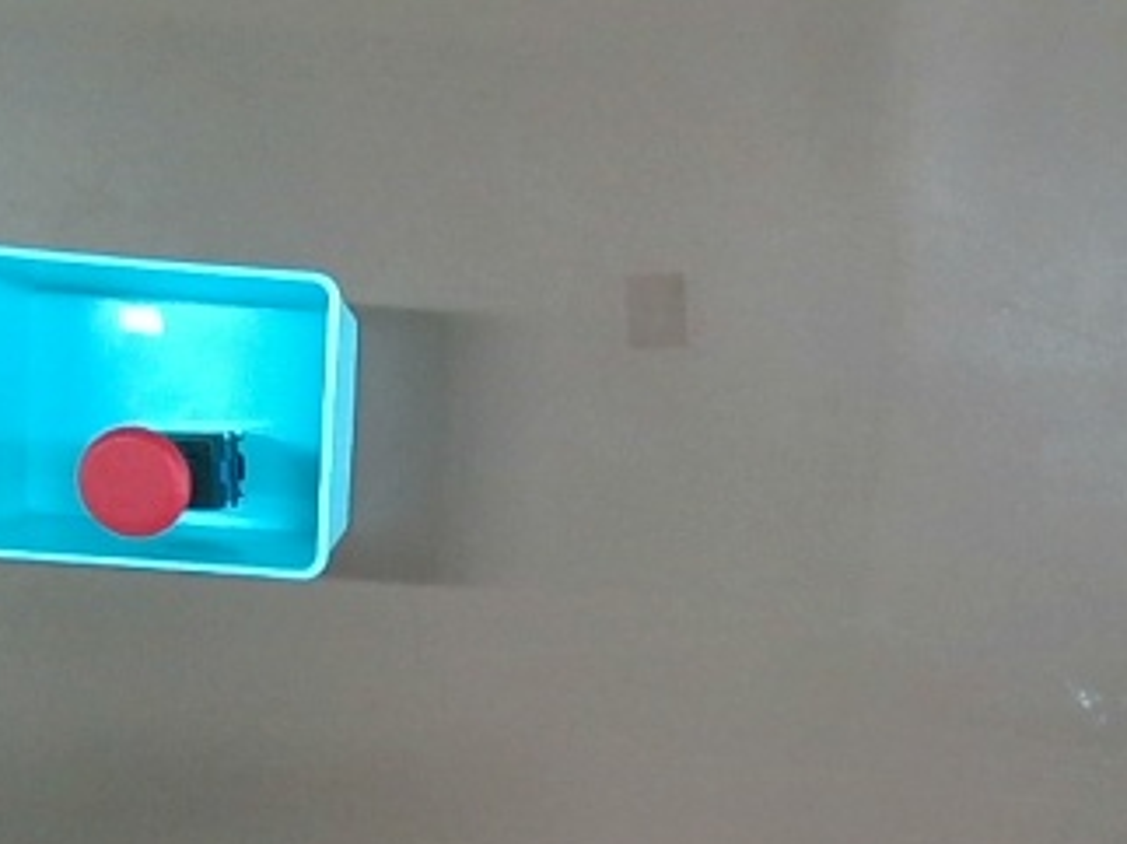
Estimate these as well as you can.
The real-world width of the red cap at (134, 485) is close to 3.9 cm.
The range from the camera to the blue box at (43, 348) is 54.2 cm.
